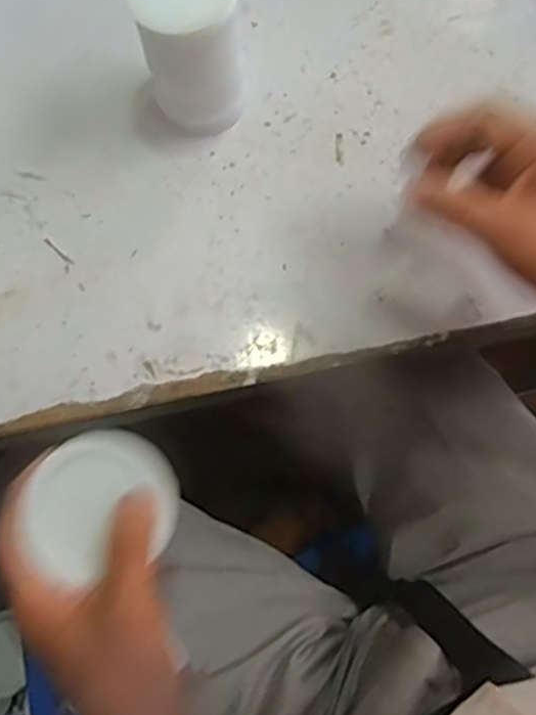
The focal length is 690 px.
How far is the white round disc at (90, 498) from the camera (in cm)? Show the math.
Endpoints: (18, 510), (178, 510)
Actual size ≈ 8.1 cm
Size in pixels = 178 - 18 = 160 px
Distance from the camera = focal length · actual size / size in pixels = 690 · 8.1 / 160 = 34.9 cm
